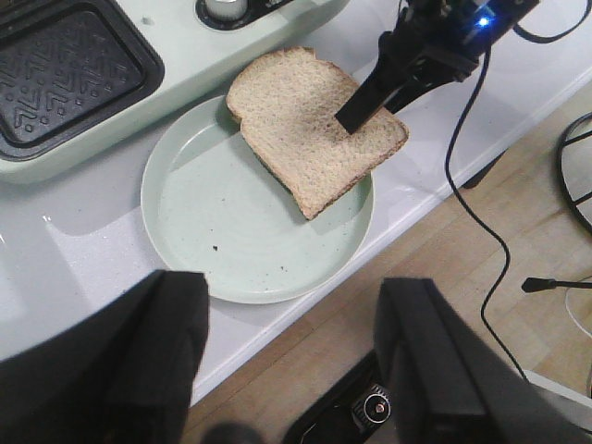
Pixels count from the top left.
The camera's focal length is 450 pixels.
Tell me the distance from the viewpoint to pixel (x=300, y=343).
1.065 m
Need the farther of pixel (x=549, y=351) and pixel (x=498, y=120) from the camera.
pixel (x=549, y=351)
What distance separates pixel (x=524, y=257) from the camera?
1.170 m
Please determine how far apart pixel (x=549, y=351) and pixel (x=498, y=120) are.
0.895 m
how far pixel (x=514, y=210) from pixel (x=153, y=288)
1.275 m
